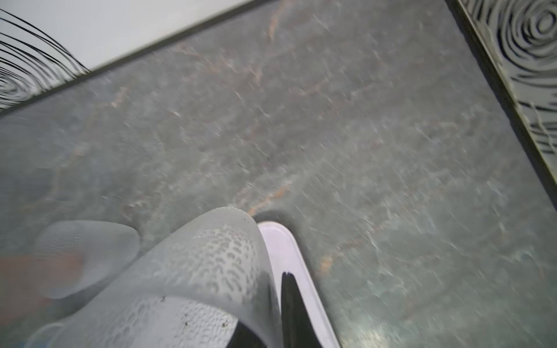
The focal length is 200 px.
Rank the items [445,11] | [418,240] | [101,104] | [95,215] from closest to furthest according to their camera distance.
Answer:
[418,240], [445,11], [95,215], [101,104]

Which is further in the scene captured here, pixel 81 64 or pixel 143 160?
pixel 81 64

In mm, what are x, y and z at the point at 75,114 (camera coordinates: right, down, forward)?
(-335, -93, 332)

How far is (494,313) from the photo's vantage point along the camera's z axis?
20.6 centimetres

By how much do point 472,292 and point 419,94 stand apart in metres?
0.220

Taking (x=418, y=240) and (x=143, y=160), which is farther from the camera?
(x=143, y=160)

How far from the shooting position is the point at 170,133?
0.978 feet

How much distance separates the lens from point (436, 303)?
0.704ft

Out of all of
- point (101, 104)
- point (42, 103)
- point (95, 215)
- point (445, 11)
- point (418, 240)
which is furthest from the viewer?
point (42, 103)

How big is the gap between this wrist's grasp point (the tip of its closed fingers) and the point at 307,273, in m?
0.152

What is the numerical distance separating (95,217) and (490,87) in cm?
56.4

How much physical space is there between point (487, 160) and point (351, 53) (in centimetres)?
20.5

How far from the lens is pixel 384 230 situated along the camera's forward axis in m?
0.233

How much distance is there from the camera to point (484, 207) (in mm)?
221

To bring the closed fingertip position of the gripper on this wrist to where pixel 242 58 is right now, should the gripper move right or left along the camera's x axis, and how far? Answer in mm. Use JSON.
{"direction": "left", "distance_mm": 45}

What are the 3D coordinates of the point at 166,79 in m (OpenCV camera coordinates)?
(-0.170, -0.141, 0.313)

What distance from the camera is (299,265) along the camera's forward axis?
238mm

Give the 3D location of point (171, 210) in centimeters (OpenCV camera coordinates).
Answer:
(-14.3, 5.1, 28.0)

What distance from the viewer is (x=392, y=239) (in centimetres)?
23.0

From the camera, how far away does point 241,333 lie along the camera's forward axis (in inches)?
2.37

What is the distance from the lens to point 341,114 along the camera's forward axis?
0.858 feet

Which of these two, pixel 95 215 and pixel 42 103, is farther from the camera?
pixel 42 103

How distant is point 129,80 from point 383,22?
1.312ft

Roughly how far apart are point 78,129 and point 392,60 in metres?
0.496

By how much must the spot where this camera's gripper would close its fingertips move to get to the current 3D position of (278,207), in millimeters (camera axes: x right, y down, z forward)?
(10, -8, 162)

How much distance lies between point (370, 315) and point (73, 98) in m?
0.544

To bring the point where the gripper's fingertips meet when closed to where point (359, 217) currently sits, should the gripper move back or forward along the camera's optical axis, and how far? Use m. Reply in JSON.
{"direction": "forward", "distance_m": 0.145}
